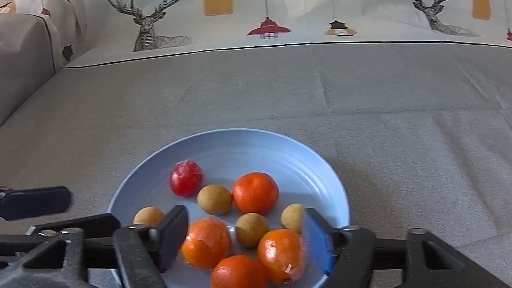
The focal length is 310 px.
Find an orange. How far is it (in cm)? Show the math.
Position in the image: (254, 190)
Edge pixels: (232, 193), (278, 193)
Size in pixels = 278 - 232 = 46 px
Real size ≈ 3.8 cm
Depth = focal length * real size / size in pixels = 310 * 3.8 / 46 = 25.6 cm
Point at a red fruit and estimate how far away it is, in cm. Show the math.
Position in the image: (186, 177)
Edge pixels: (179, 196), (192, 161)
Size in pixels = sqrt((192 - 179)^2 + (196 - 161)^2) = 37 px
Real size ≈ 3.4 cm
Depth = focal length * real size / size in pixels = 310 * 3.4 / 37 = 28.5 cm
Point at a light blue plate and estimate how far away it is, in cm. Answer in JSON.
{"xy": [227, 153], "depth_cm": 30.6}
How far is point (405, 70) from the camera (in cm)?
41.6
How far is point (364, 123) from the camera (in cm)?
33.5
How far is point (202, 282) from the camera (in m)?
0.211
